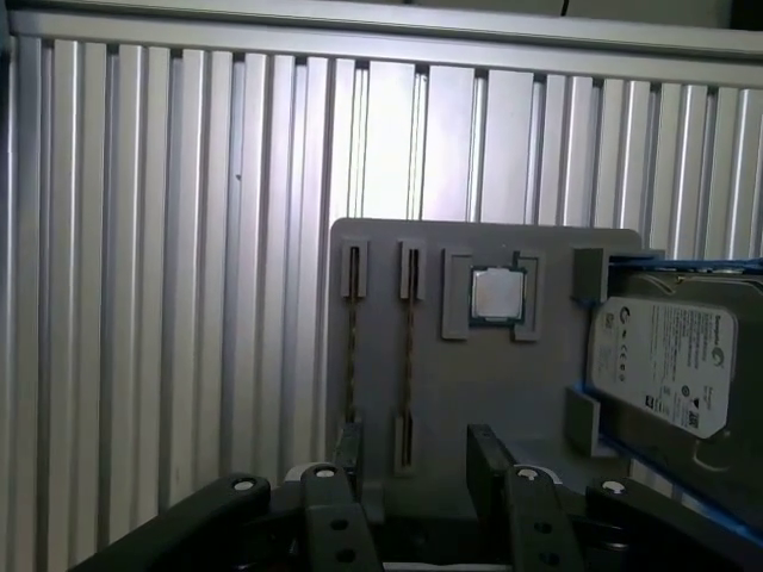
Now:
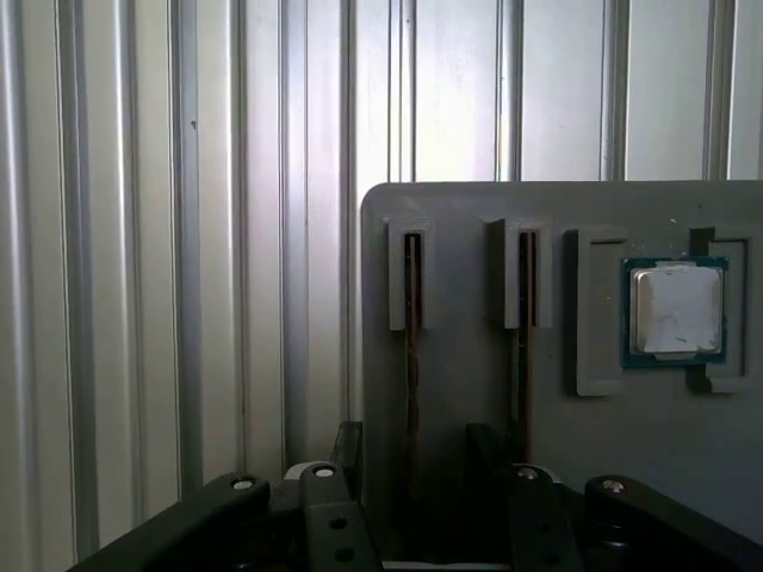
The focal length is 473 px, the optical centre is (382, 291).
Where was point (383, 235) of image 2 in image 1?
[340, 247]
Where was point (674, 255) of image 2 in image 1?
[499, 264]
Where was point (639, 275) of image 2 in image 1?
[478, 275]
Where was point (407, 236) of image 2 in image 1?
[351, 248]
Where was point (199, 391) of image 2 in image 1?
[234, 330]
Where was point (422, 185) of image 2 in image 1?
[364, 219]
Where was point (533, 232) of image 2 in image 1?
[416, 250]
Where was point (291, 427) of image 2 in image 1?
[285, 352]
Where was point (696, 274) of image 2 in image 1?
[509, 276]
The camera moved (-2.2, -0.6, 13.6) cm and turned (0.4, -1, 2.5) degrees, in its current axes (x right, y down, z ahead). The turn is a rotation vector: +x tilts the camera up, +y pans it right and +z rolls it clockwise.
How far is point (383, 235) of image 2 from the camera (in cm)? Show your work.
In image 1: (340, 247)
Lens distortion: small
Without the rotation = (340, 247) rotated by (-0.4, 1, -2.5) degrees = (347, 252)
Shift in x = 347 - 383 = -36 px
Pixels from centre = 347 - 382 = -35 px
Depth = (focal length * move right - pixels from centre * move ahead) / shift = (473 * (-2.2) - (-35) * 13.6) / (-36) = (-1040.6 - (-476)) / (-36) = -564.6 / (-36) = 15.7 cm
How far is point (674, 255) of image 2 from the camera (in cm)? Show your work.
In image 1: (499, 264)
Lens distortion: small
Without the rotation = (499, 264) rotated by (-0.4, 1, -2.5) degrees = (507, 262)
Shift in x = 507 - 674 = -167 px
Pixels from centre = 507 - 382 = 125 px
Depth = (focal length * move right - pixels from centre * move ahead) / shift = (473 * (-2.2) - 125 * 13.6) / (-167) = (-1040.6 - 1700) / (-167) = -2740.6 / (-167) = 16.4 cm
